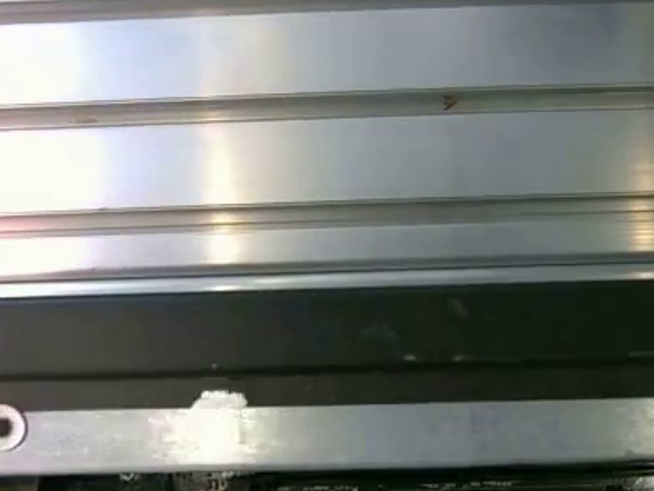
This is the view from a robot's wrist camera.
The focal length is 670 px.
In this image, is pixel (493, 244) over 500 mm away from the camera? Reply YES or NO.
NO

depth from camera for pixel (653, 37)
Approximately 241 mm

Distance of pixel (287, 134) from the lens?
Approximately 255 mm

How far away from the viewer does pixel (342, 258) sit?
Approximately 249 mm

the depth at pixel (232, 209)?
Approximately 256 mm

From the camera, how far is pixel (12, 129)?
Approximately 261 mm

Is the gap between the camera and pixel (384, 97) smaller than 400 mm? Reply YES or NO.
YES

